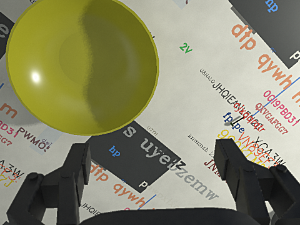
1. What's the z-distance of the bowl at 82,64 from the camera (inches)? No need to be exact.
I'd estimate 17 inches.
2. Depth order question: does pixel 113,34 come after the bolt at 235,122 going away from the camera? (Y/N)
N
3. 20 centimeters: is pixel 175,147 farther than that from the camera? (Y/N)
Y
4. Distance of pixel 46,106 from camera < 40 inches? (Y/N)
Y
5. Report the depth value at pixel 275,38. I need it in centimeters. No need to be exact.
It's 43 centimeters away.
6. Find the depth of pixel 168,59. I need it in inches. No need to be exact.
It's roughly 17 inches from the lens.
